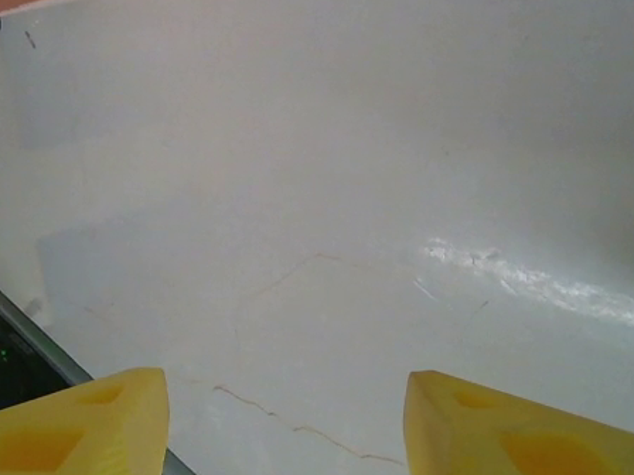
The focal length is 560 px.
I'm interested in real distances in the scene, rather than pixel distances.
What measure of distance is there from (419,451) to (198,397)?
0.180 metres

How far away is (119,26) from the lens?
8.11 inches

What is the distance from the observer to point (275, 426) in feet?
0.699

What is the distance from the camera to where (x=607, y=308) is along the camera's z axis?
113 millimetres

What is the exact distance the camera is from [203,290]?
221 mm

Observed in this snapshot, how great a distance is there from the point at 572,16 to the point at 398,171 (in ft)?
0.169

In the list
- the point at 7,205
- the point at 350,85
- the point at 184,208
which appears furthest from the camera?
the point at 7,205

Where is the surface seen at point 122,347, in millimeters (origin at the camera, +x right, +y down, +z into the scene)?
(-105, 59, 298)

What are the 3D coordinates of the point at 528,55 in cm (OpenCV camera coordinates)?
(4.1, -3.5, 10.8)

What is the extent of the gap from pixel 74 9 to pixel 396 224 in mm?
179

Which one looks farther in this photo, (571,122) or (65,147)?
(65,147)

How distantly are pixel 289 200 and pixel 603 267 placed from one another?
8.7cm

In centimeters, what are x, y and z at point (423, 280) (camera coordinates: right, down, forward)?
(2.7, 1.1, 14.3)

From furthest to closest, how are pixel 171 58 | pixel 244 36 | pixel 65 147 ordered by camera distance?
pixel 65 147
pixel 171 58
pixel 244 36

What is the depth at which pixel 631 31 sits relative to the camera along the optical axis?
95mm

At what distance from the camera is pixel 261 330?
20.0 centimetres

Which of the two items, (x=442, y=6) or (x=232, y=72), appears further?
(x=232, y=72)

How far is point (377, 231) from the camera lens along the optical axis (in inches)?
5.84

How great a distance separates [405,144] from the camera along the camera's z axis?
133 mm

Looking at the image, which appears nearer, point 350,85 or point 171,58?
point 350,85

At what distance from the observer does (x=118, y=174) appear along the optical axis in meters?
0.243

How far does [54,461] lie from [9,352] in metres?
0.432

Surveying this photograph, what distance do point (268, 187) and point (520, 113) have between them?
0.083 metres
